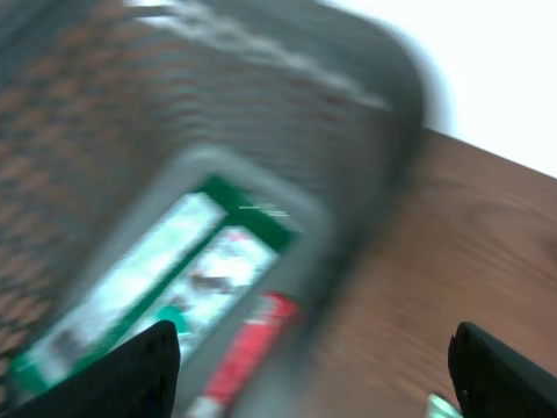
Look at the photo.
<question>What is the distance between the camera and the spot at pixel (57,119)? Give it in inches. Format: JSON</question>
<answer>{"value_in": 12.9}</answer>
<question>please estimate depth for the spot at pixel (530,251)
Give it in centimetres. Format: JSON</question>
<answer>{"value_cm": 45.8}</answer>
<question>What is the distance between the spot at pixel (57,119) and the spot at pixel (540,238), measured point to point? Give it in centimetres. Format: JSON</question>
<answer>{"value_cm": 55.5}</answer>
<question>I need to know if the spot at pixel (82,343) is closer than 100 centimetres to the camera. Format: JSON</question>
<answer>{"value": true}</answer>
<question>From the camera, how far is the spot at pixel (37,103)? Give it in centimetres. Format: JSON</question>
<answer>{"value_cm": 30.8}</answer>
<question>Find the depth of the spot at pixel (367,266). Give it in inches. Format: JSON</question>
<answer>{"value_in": 18.3}</answer>
